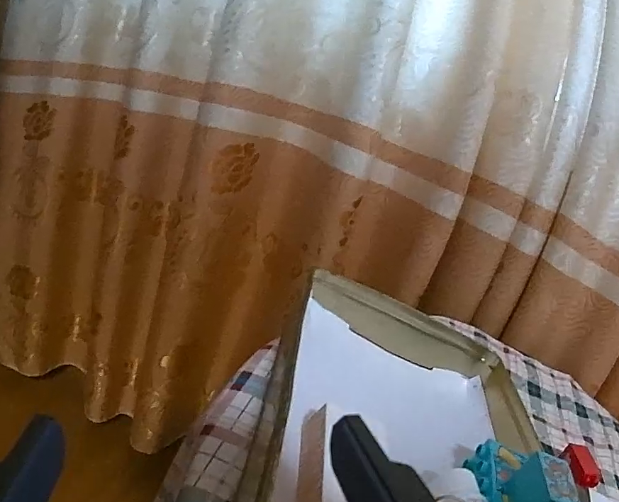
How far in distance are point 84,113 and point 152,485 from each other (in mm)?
744

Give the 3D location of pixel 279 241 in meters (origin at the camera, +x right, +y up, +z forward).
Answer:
(-0.048, 0.015, 0.682)

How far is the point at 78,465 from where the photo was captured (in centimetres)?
70.9

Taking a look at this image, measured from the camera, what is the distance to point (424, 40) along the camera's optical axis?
554 mm

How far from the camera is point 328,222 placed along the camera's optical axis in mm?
566

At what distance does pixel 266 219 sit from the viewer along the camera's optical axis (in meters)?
0.685

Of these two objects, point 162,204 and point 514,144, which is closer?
point 514,144

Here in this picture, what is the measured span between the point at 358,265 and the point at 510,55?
15.19 inches

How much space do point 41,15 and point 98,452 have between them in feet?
2.921

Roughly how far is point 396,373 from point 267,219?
1.296ft

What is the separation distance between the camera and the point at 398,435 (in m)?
0.273

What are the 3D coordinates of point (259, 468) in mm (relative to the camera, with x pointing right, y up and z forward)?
(-17, -87, 158)

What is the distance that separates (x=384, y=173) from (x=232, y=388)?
438 millimetres

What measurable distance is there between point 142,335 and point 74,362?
0.957 ft

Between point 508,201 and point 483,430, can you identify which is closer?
point 483,430

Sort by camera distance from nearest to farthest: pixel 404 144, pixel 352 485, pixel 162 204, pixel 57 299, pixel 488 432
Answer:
pixel 352 485 < pixel 488 432 < pixel 404 144 < pixel 162 204 < pixel 57 299

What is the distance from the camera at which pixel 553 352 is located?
0.542 m

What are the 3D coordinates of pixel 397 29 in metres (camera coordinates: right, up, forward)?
(0.125, 0.275, 0.488)

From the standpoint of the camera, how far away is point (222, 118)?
0.577 metres

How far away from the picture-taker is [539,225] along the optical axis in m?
0.522

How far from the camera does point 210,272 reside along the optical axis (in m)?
0.675

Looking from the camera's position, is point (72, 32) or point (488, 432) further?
point (72, 32)

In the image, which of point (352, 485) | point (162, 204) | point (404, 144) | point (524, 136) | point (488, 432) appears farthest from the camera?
point (162, 204)
